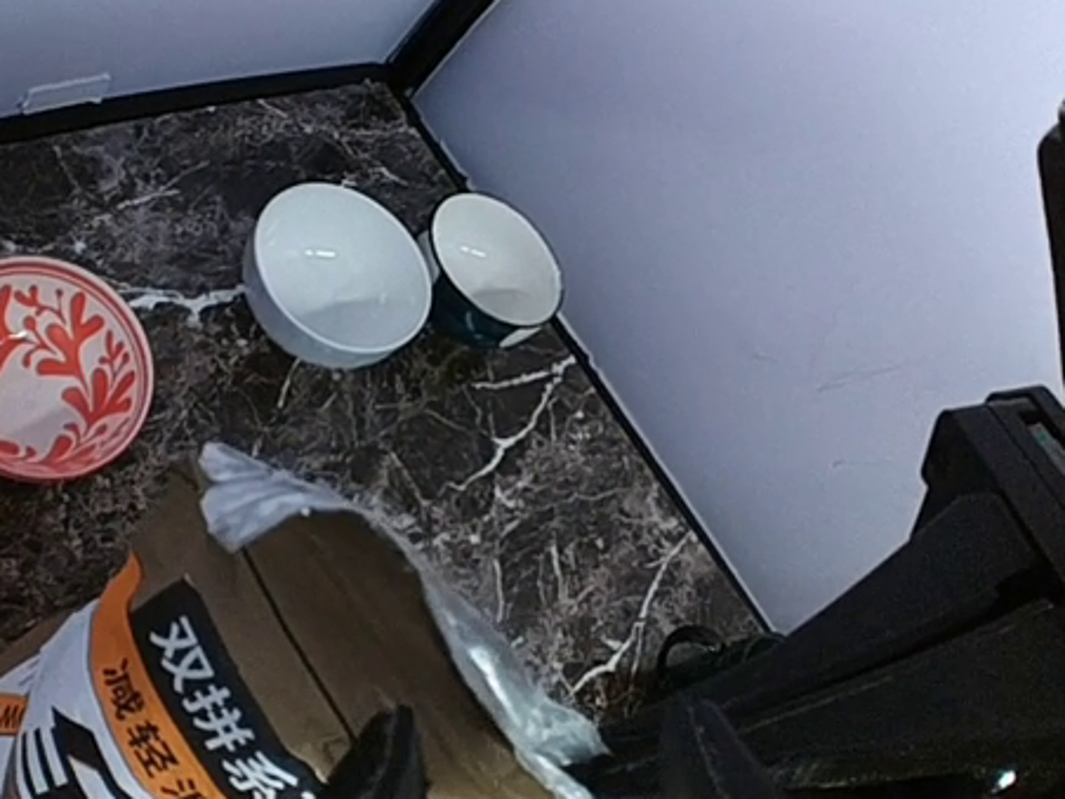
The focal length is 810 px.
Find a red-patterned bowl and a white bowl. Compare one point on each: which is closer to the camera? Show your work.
Red-patterned bowl: pixel (36, 354), depth ≈ 36.3 cm
White bowl: pixel (335, 272), depth ≈ 50.4 cm
Compare the depths: 36.3 < 50.4
Closer: red-patterned bowl
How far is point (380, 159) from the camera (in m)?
0.639
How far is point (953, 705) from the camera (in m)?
0.094
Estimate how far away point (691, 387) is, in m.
0.699
